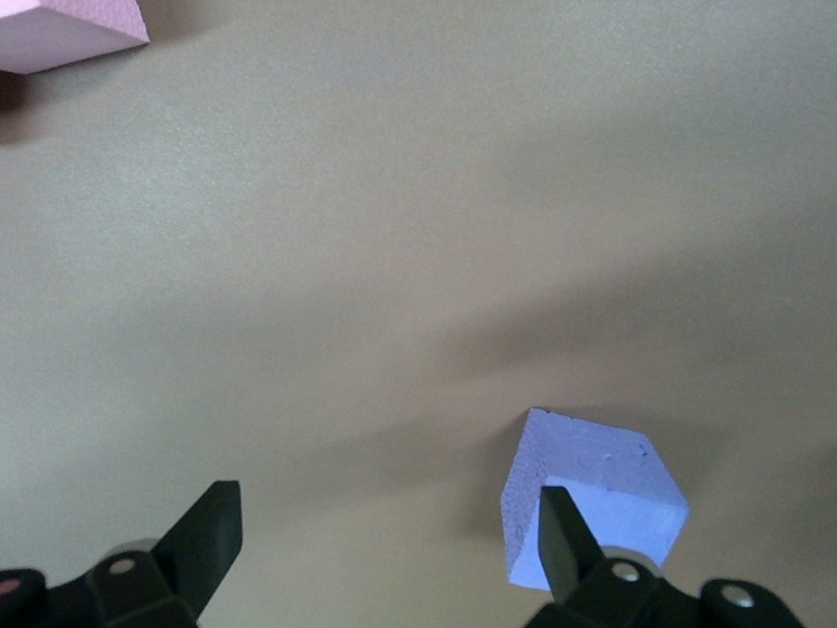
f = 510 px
[request] If a cloth were dragged sideways across the view toward the left, which would be the final one it met, the pale purple foam cube seen at (45, 33) or the soft-edged purple foam cube seen at (632, 504)? Format: JSON
[reply] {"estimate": "the pale purple foam cube"}
[request] If the robot exchanged the positions of the soft-edged purple foam cube seen at (632, 504) and the pale purple foam cube seen at (45, 33), would the soft-edged purple foam cube seen at (632, 504) appear on the right or left of the pale purple foam cube seen at (45, 33)? Format: JSON
[reply] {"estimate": "left"}
[request] With pixel rows counted downward from the top edge, which has the smaller row number, the pale purple foam cube seen at (45, 33) or the soft-edged purple foam cube seen at (632, 504)? Format: JSON
[reply] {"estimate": "the pale purple foam cube"}
